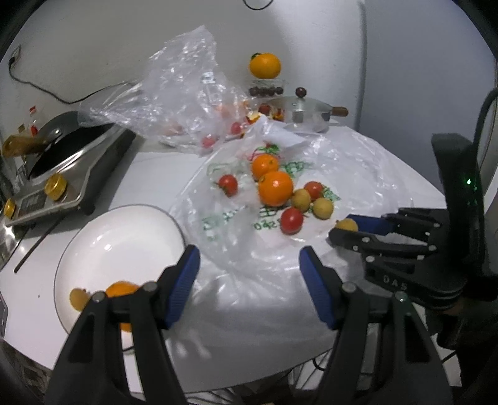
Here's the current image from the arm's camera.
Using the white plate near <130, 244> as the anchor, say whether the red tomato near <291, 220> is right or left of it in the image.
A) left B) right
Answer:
B
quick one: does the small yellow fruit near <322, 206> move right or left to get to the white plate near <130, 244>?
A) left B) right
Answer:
A
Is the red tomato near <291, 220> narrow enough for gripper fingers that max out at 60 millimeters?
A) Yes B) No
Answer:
A
